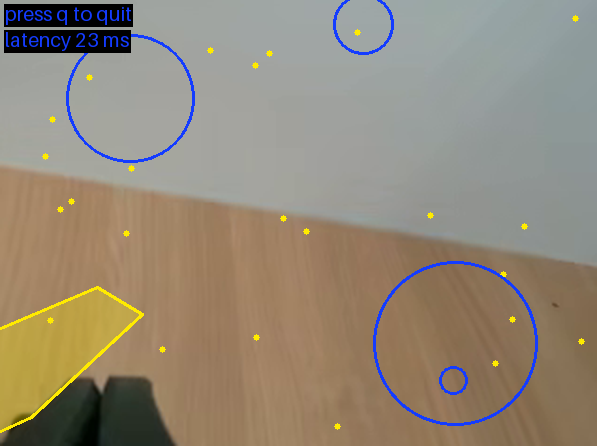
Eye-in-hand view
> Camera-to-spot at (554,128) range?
519 mm
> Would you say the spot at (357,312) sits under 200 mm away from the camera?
no
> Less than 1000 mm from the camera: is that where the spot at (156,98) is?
yes
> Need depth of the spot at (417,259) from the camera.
540 mm
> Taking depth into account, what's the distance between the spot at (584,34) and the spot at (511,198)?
126 mm
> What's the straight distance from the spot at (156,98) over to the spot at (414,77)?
165 mm
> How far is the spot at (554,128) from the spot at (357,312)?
186 mm
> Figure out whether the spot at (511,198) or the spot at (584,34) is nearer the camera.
the spot at (584,34)
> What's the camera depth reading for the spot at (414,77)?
480 mm
